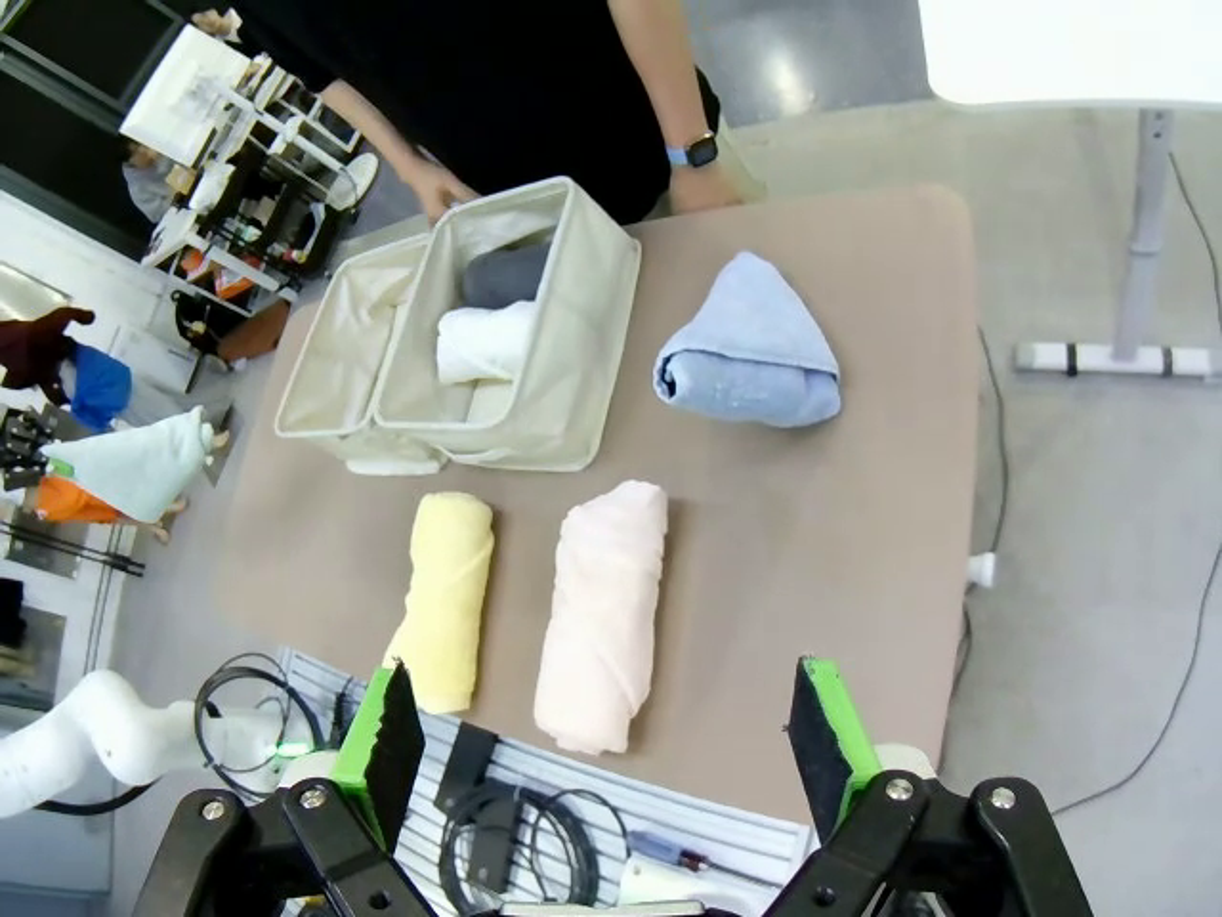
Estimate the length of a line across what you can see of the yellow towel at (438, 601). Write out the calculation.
Actual size ≈ 23.0 cm
Edge pixels: (425, 709), (453, 493)
Apparent size = √((453 − 425)² + (709 − 493)²) = 218 px
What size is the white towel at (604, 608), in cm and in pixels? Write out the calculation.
Actual size ≈ 23.6 cm
Edge pixels: (583, 752), (623, 484)
Apparent size = √((623 − 583)² + (752 − 484)²) = 271 px
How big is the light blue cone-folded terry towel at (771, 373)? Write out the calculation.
Actual size ≈ 14.1 cm
Edge pixels: (696, 316), (830, 417)
Apparent size = √((830 − 696)² + (417 − 316)²) = 168 px
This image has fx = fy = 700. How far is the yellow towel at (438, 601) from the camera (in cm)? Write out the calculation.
Depth = focal length × actual size ÷ apparent size = 700 × 23.0 ÷ 218 = 73.9 cm
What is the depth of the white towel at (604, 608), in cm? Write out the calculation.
Depth = focal length × actual size ÷ apparent size = 700 × 23.6 ÷ 271 = 61.0 cm
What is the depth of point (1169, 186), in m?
1.194
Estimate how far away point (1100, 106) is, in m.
0.538
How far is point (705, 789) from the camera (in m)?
0.551
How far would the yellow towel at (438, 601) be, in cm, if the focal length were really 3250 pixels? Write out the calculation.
Depth = focal length × actual size ÷ apparent size = 3250 × 23.0 ÷ 218 = 342.9 cm
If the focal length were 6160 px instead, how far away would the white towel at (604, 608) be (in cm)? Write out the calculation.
Depth = focal length × actual size ÷ apparent size = 6160 × 23.6 ÷ 271 = 536.4 cm
